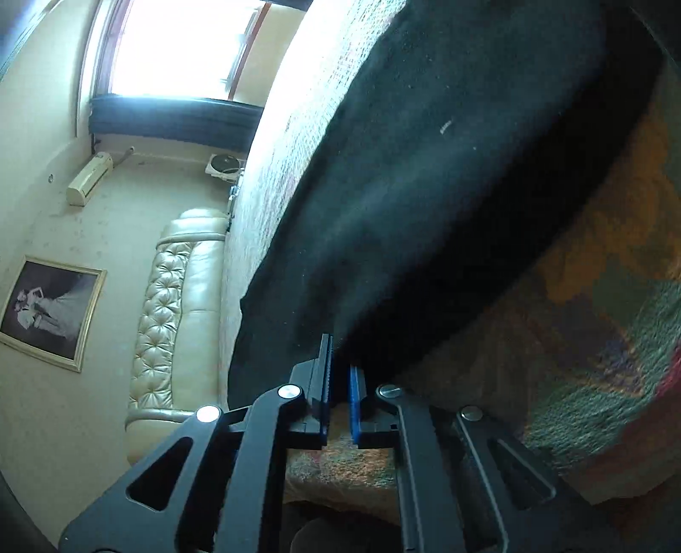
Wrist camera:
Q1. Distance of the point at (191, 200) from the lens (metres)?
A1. 2.313 m

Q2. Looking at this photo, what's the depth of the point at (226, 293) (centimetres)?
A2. 122.6 cm

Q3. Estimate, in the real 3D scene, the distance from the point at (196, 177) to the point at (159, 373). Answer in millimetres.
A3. 2326 mm

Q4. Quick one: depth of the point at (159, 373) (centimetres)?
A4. 112.1 cm

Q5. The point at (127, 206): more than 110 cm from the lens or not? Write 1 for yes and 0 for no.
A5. 1

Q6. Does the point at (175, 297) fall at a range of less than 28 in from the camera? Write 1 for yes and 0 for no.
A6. 0

